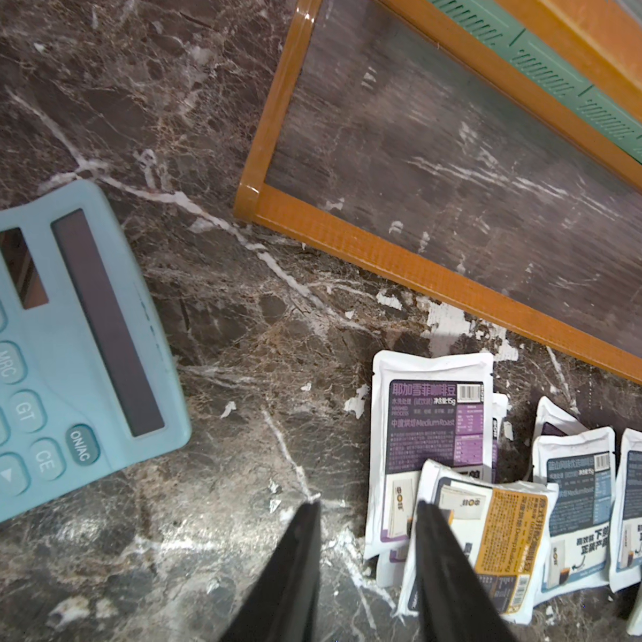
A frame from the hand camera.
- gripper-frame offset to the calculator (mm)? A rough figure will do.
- left by 153 millimetres, up by 4 millimetres, forward by 66 millimetres
